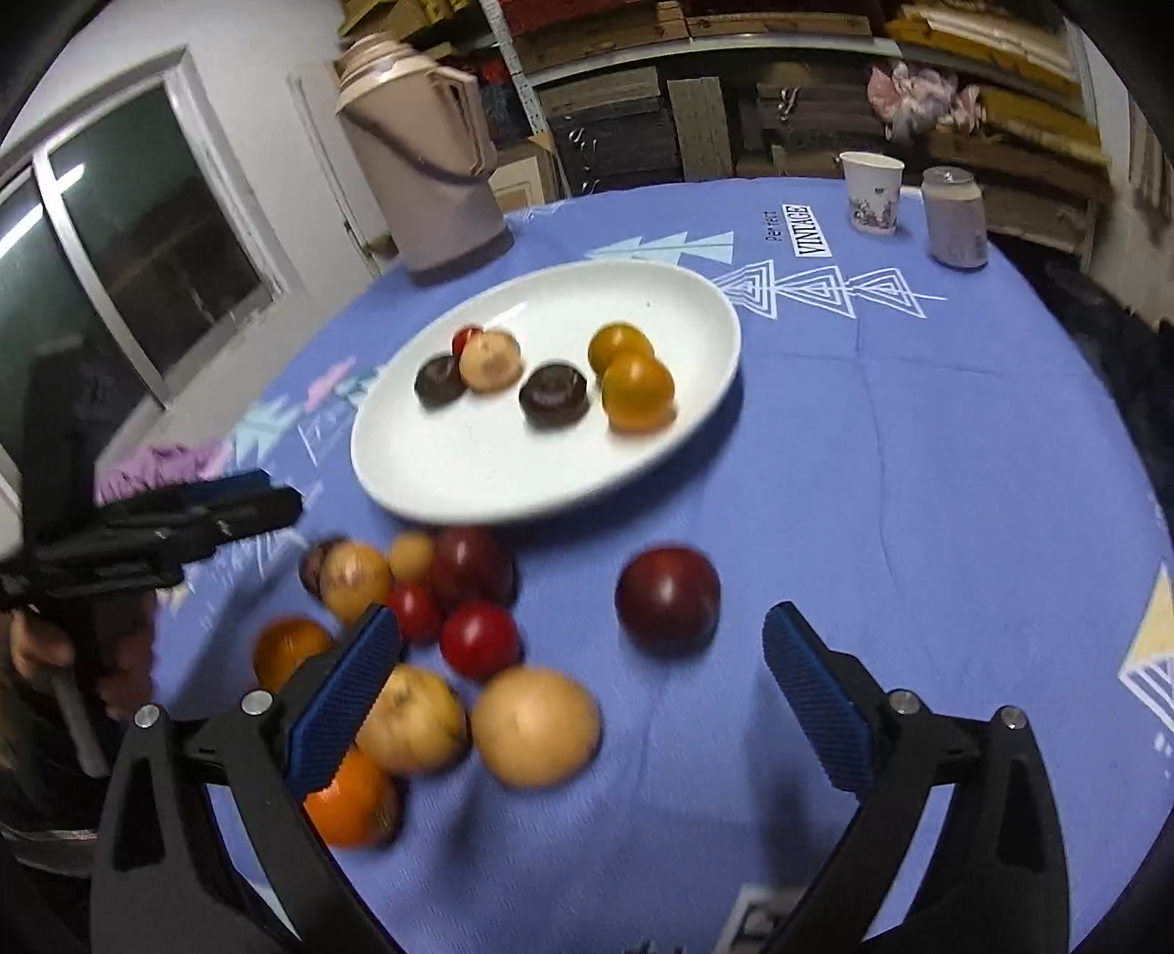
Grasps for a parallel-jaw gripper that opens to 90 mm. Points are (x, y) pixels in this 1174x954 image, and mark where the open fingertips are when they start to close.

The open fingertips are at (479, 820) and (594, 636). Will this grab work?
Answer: Yes

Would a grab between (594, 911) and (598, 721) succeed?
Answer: No

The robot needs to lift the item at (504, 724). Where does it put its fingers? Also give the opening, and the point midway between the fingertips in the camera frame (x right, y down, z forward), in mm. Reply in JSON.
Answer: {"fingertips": [[503, 809], [580, 655]], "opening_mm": 69, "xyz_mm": [-14, 93, 149]}

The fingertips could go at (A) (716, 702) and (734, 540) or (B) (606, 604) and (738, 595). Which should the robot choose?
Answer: B

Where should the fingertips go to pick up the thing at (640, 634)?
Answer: [[596, 632], [748, 589]]

